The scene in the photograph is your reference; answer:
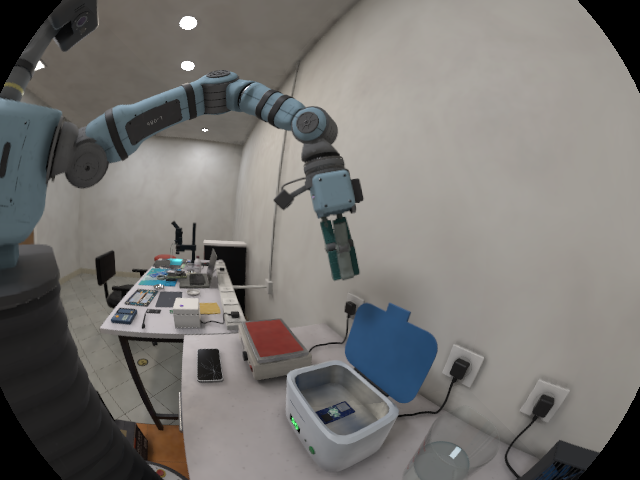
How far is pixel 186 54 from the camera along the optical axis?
1024 mm

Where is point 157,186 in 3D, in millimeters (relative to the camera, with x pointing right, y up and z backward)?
(-2856, 940, -2883)

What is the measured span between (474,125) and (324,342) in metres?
0.773

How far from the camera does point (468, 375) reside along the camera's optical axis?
310mm

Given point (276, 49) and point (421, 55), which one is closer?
point (421, 55)

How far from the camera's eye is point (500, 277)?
0.299 metres

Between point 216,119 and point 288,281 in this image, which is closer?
point 288,281

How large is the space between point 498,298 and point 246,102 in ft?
1.963

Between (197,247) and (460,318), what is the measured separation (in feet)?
12.952

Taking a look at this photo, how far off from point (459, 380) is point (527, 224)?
1.158 feet

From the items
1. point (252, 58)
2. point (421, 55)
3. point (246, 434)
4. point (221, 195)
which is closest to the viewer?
point (246, 434)

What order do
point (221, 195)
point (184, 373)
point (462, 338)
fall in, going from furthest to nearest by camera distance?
point (221, 195) → point (184, 373) → point (462, 338)

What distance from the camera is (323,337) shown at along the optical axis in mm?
713

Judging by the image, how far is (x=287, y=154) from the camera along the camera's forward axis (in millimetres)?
1329

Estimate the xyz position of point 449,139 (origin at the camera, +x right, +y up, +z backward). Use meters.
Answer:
(0.306, 0.237, -0.397)

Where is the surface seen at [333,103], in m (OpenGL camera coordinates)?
(0.063, 0.640, -0.852)

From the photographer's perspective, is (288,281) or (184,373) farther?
(288,281)

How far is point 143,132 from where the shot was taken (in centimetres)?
24.8

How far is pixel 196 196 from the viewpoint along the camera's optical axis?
10.773 feet

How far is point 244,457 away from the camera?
21.3cm

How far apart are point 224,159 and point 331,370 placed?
3.940 m

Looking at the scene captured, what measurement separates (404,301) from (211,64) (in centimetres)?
220.0

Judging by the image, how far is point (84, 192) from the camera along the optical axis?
6.761 ft
